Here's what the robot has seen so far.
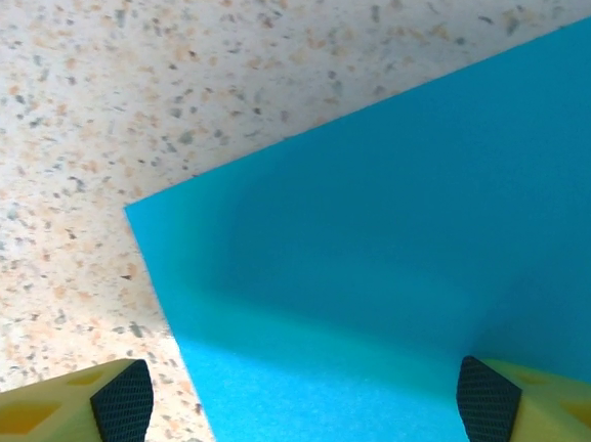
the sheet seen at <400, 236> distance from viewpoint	9.5 cm.
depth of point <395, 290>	9.7 cm.
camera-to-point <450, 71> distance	8.8 cm.
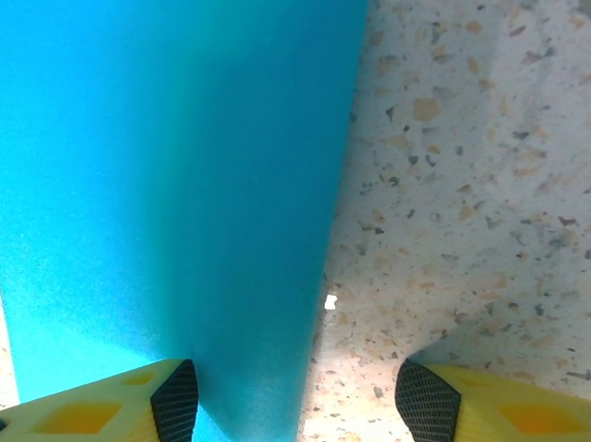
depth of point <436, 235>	7.7 cm.
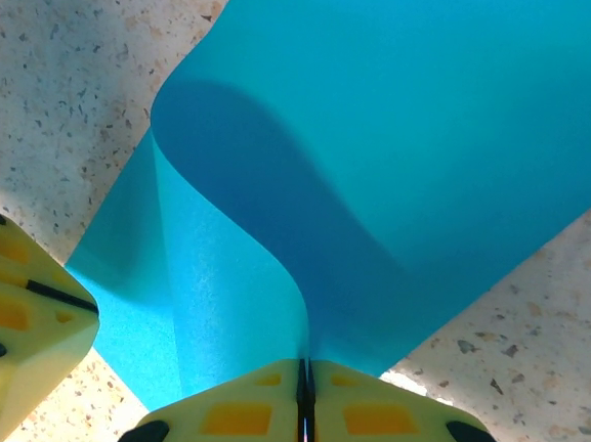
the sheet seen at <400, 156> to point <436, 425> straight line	5.8 cm.
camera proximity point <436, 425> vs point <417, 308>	Point <436, 425>.
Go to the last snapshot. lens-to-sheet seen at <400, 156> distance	9.5 cm.
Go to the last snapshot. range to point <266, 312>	11.1 cm.
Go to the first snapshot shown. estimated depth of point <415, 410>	10.0 cm.
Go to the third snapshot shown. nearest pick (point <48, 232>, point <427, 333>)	Point <427, 333>.
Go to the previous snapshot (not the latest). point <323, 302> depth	8.8 cm.
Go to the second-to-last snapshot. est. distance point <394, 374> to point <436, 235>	3.5 cm.
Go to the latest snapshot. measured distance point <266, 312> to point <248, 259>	1.6 cm.
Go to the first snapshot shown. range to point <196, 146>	10.5 cm.
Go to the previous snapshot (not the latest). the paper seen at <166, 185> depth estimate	8.8 cm.
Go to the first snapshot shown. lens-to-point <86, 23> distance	10.8 cm.
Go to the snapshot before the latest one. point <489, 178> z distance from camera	7.2 cm.
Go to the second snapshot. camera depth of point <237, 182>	8.3 cm.
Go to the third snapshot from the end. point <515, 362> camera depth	9.3 cm.
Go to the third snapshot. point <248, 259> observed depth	11.0 cm.
